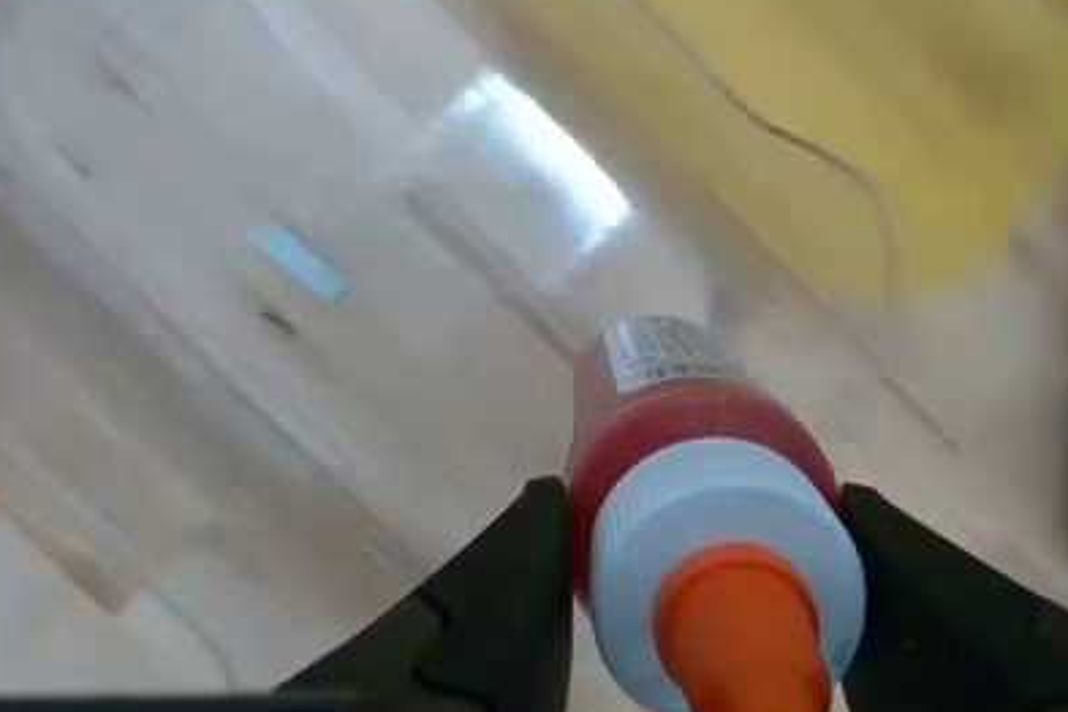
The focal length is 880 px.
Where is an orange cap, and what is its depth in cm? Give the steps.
Position in the image: (735, 610)
Edges: (685, 696), (822, 662)
Apparent size = sqrt((822 - 685)**2 + (696 - 662)**2) = 141 px
True size ~ 1.1 cm
Distance from the camera = focal length * true size / apparent size = 880 * 1.1 / 141 = 6.9 cm
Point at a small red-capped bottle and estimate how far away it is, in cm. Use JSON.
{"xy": [716, 558], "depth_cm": 8.1}
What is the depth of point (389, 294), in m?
0.28
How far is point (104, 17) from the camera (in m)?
0.27
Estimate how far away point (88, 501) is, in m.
0.27
